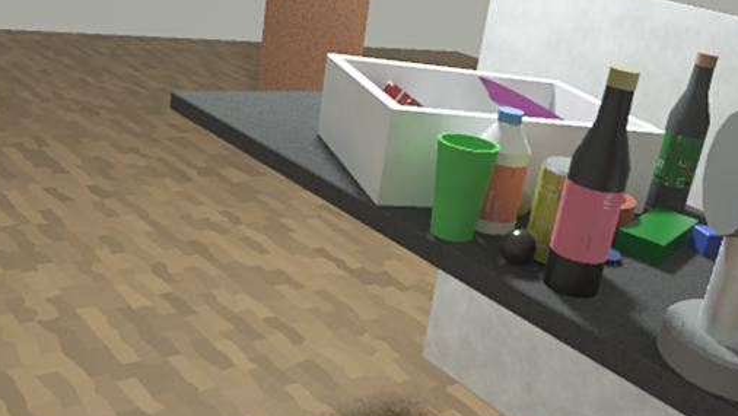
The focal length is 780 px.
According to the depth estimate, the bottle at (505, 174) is 89 cm from the camera.
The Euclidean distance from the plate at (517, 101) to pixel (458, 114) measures 20 cm.
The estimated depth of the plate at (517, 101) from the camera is 110 cm.
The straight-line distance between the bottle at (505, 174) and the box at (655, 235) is 20 cm.
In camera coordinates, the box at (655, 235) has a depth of 91 cm.
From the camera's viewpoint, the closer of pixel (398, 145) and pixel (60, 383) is pixel (398, 145).
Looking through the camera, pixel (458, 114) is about 94 cm away.
